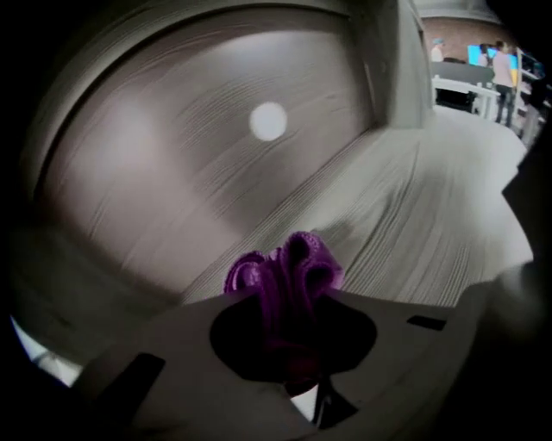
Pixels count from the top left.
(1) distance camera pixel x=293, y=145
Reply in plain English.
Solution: Pixel x=293, y=145 sits about 18.7 centimetres away.
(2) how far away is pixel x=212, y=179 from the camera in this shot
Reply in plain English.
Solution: It's about 14.4 centimetres away.
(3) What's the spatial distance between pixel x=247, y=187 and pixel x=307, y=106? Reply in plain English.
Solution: Roughly 16.0 centimetres.
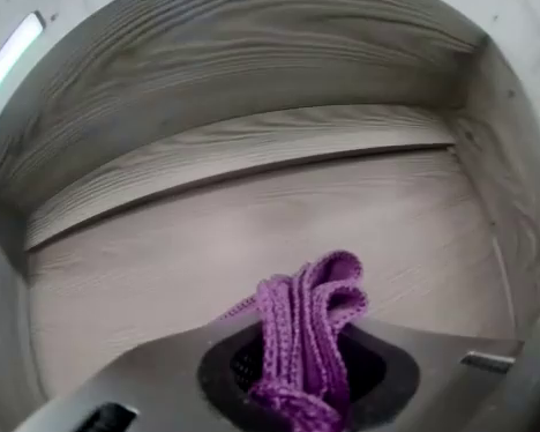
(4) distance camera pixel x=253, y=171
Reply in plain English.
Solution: Pixel x=253, y=171 sits about 12.8 centimetres away.
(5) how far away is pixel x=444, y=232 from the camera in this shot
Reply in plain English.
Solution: It's about 10.6 centimetres away.
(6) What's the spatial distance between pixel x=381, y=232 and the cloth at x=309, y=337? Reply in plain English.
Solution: Roughly 8.8 centimetres.
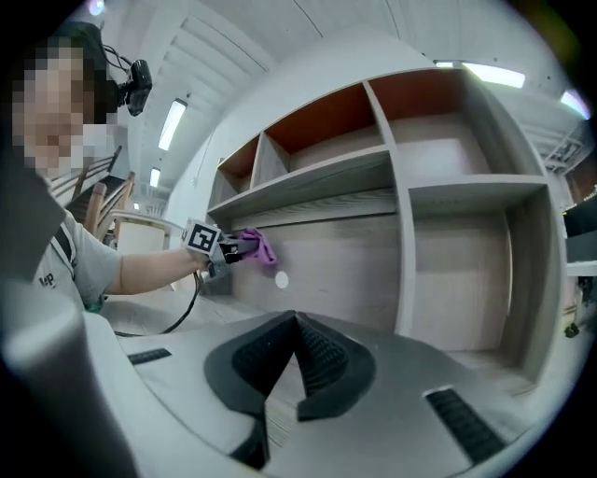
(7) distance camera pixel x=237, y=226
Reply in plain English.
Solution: Pixel x=237, y=226 sits about 55.4 centimetres away.
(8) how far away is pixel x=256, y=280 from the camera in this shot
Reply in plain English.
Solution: It's about 45.8 centimetres away.
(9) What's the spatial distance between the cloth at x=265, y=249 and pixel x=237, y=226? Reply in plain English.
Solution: Roughly 24.4 centimetres.
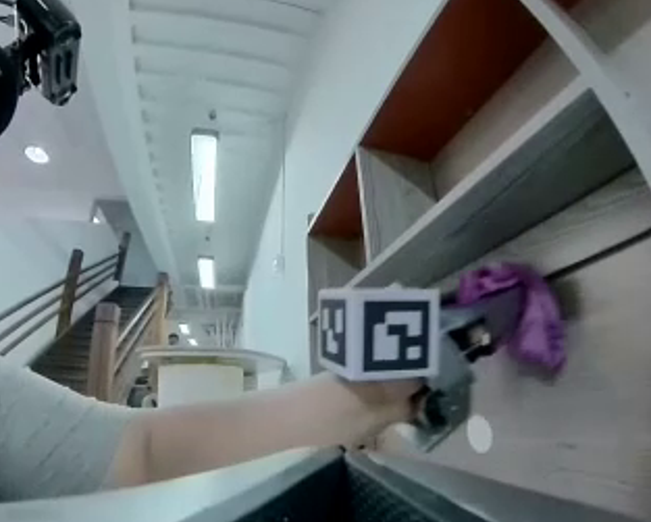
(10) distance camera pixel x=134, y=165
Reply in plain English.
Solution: Pixel x=134, y=165 sits about 239.2 centimetres away.
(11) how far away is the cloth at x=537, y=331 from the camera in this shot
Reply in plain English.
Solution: It's about 25.7 centimetres away.
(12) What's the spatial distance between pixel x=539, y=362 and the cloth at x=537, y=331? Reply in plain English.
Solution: Roughly 4.7 centimetres.
